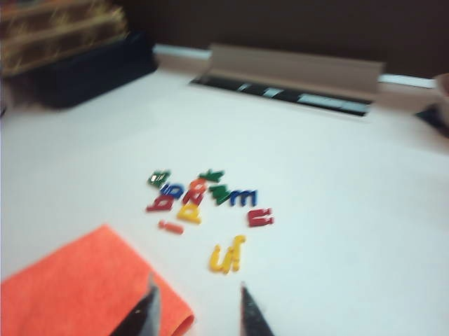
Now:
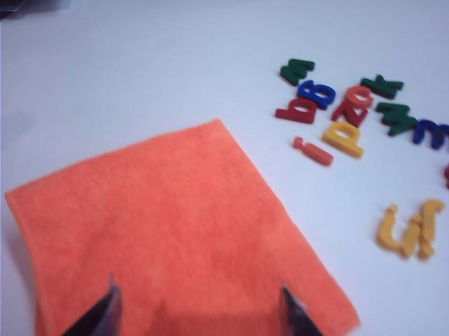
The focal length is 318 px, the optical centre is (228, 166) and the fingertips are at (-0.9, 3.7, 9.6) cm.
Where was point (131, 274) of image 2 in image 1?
[51, 332]
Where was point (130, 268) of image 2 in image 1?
[50, 329]
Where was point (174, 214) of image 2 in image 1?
[78, 291]
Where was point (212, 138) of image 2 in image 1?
[100, 237]
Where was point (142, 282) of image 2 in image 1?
[59, 334]
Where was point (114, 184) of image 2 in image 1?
[34, 285]
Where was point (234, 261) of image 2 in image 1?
[119, 307]
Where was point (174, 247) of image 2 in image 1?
[80, 310]
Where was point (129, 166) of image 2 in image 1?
[44, 271]
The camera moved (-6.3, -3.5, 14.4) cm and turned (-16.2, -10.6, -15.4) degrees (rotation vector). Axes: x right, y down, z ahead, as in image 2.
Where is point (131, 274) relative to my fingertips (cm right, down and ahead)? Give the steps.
Match in image 1: (51, 332)
Lens distortion: small
With the camera's turn undone = (51, 332) rotated by (16.2, 10.6, 15.4) degrees = (111, 186)
Disparity in y = 186 − 274 = -88 px
Pixels from centre = 186 − 166 = 20 px
Depth = (focal length × move down − pixels from centre × move ahead) / disparity = (318 × (-3.5) − 20 × 14.4) / (-88) = (-1113 − 288) / (-88) = -1401 / (-88) = 15.9 cm
Right of the camera = (x − centre x) × depth / focal length = (131 − 228) × 15.9 / 318 = -4.8 cm
Down from the camera = (y − centre y) × depth / focal length = (274 − 166) × 15.9 / 318 = 5.4 cm
From the fingertips = (right, down, depth) − fingertips = (-4.8, 5.4, 15.9) − (-0.9, 3.7, 9.6) = (-3.9, 1.7, 6.3) cm
Between the fingers? no
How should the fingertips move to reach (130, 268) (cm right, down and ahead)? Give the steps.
Match in image 1: (50, 329)
Lens distortion: small
With the camera's turn undone = (50, 329) rotated by (16.2, 10.6, 15.4) degrees = (111, 183)
Disparity in y = 183 − 268 = -85 px
Pixels from centre = 183 − 166 = 17 px
Depth = (focal length × move down − pixels from centre × move ahead) / disparity = (318 × (-3.5) − 17 × 14.4) / (-85) = (-1113 − 244.8) / (-85) = -1357.8 / (-85) = 16.0 cm
Right of the camera = (x − centre x) × depth / focal length = (130 − 228) × 16.0 / 318 = -4.9 cm
Down from the camera = (y − centre y) × depth / focal length = (268 − 166) × 16.0 / 318 = 5.1 cm
From the fingertips = (right, down, depth) − fingertips = (-4.9, 5.1, 16.0) − (-0.9, 3.7, 9.6) = (-4.0, 1.4, 6.4) cm
Between the fingers? no
